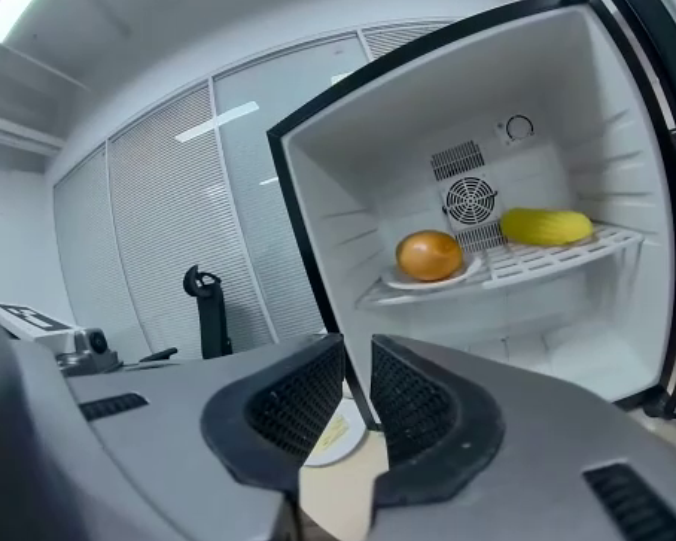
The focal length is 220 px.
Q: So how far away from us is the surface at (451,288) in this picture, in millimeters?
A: 232
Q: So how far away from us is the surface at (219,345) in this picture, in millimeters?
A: 1035
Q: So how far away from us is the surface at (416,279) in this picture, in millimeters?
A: 273
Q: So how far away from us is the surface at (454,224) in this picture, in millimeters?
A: 350
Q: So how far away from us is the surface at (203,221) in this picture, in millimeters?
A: 1292
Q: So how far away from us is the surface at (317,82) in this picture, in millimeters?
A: 1106
